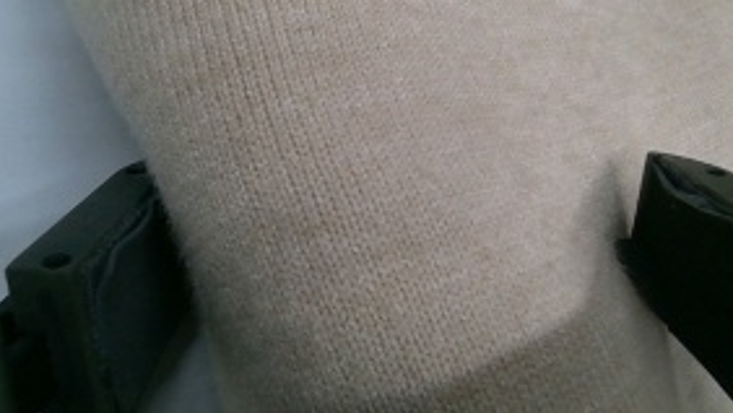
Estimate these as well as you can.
Q: Give me the depth of the spot at x=149, y=87.
A) 7cm B) 44cm C) 24cm D) 13cm
A: A
Q: In the actual world, the spot at x=146, y=338 is how far from the spot at x=510, y=325?
A) 1cm B) 2cm C) 5cm D) 3cm
A: C
Q: Find the distance between the spot at x=219, y=164 and the camera.
A) 7cm B) 10cm
A: A
Q: How far from the camera would you say the spot at x=250, y=66 is?
A) 4cm B) 7cm
A: B
